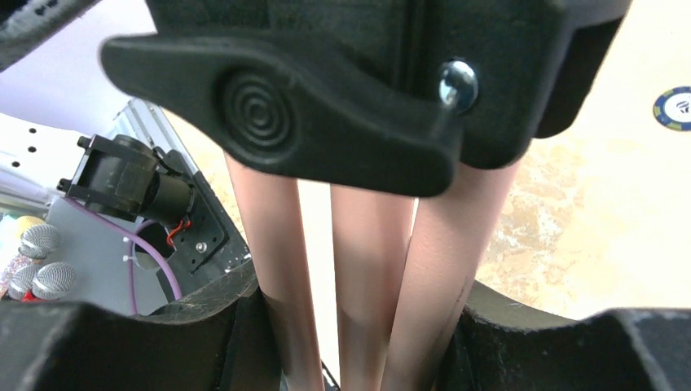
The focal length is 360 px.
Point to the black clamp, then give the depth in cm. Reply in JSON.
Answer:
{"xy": [278, 106], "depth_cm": 4.7}

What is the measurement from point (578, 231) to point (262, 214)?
11.99 inches

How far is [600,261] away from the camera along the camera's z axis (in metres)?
0.280

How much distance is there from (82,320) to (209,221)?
0.453 m

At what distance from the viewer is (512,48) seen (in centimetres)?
4.2

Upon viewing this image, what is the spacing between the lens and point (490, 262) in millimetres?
315

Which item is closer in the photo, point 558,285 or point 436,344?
point 436,344

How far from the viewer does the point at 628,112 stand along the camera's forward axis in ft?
1.001

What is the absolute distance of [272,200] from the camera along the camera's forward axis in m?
0.070

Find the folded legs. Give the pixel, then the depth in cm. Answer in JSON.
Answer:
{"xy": [358, 269], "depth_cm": 7.8}

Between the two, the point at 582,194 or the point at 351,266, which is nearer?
the point at 351,266

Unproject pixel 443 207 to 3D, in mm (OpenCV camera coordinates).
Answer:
(15, 1, 59)

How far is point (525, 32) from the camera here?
0.040 metres

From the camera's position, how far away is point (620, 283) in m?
0.271

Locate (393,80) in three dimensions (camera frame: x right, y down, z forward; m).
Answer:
(0.006, -0.017, 0.049)

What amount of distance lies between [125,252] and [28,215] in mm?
266

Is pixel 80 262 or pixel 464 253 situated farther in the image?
pixel 80 262

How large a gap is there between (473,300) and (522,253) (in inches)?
10.08

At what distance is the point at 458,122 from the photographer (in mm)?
48
